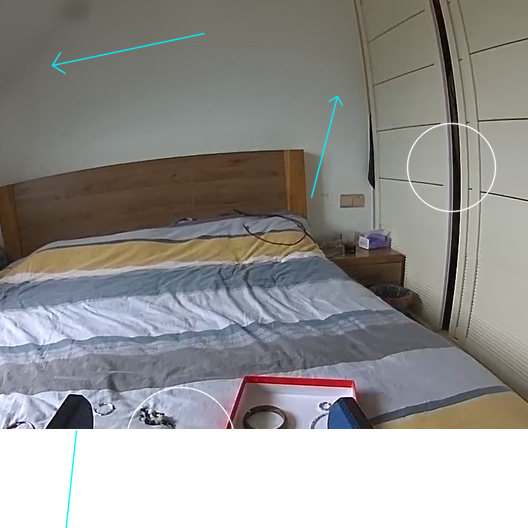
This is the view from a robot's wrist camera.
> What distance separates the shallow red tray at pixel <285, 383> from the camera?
about 0.64 meters
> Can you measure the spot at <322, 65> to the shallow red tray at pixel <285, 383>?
about 2.11 meters
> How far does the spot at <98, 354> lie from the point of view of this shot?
about 0.80 meters
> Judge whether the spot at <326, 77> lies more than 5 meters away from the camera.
no
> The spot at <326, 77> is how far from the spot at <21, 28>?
about 1.99 meters
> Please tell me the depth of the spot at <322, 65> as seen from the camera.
about 2.29 meters
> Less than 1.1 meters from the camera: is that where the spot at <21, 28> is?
no
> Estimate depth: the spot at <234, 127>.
about 2.22 meters
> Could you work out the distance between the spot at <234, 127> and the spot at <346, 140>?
about 0.70 meters
